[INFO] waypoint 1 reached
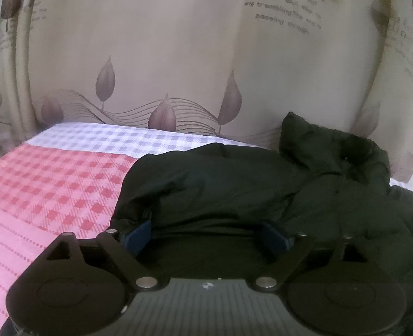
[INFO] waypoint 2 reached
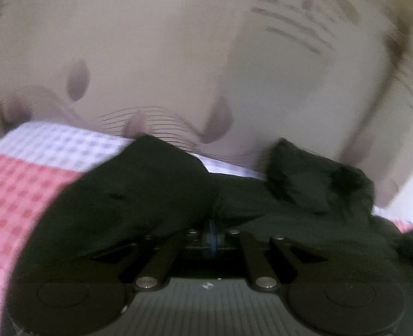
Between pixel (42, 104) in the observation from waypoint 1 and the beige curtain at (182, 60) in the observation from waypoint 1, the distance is three hundred forty millimetres.
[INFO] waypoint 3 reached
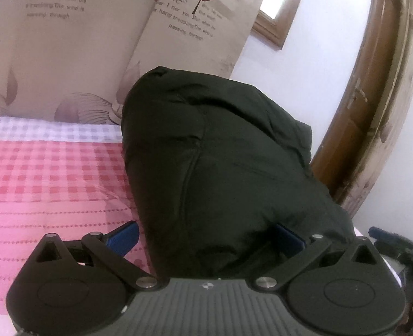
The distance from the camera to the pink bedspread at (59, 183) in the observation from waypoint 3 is two hundred fourteen millimetres.
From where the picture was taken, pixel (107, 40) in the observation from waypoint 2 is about two hundred thirty-one millimetres away.
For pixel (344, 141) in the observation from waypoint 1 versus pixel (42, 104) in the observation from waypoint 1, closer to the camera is pixel (344, 141) in the observation from waypoint 1.
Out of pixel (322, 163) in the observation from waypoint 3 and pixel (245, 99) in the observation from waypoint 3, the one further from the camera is pixel (322, 163) in the observation from waypoint 3.
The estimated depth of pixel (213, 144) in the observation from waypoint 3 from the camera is one hundred ninety-three millimetres.
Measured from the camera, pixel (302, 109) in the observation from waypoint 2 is two hundred forty-nine millimetres away.
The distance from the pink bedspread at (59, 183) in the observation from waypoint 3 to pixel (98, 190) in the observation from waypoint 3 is fifty-six millimetres.
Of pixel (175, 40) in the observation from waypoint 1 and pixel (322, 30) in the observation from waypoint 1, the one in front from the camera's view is pixel (322, 30) in the observation from waypoint 1.
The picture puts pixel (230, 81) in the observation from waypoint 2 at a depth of two hundred thirty-seven millimetres.
